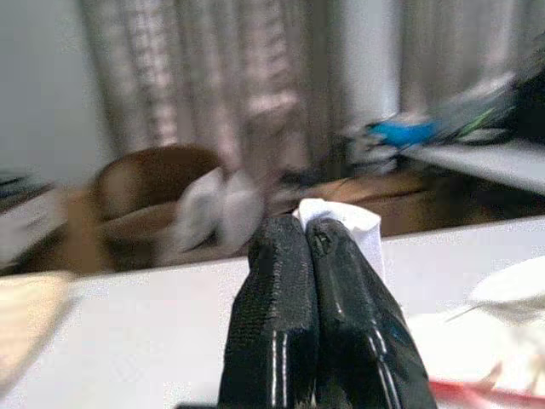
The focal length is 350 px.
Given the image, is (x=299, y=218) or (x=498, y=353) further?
(x=498, y=353)

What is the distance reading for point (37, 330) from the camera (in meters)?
0.413

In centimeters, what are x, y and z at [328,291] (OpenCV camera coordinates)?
(1.0, 1.7, 6.8)

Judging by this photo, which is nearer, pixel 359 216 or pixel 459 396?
pixel 359 216

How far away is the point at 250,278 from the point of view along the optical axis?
71 millimetres

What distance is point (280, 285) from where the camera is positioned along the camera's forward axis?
65 millimetres

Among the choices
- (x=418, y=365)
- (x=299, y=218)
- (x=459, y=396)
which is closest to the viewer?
(x=418, y=365)

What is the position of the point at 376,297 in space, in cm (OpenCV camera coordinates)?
(1.9, 1.8, 6.6)

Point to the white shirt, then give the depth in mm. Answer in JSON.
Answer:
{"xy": [363, 223], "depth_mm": 112}

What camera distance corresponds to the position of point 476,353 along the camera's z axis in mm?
302

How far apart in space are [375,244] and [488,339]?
0.276 metres

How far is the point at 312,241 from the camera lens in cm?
8.3

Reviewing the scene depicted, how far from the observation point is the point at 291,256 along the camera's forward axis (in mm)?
74

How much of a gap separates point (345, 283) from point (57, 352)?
46.5 cm

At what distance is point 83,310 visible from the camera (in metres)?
0.492

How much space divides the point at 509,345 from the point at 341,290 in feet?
1.046

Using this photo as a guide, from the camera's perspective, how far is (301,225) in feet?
0.311

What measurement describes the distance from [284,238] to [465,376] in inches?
11.30
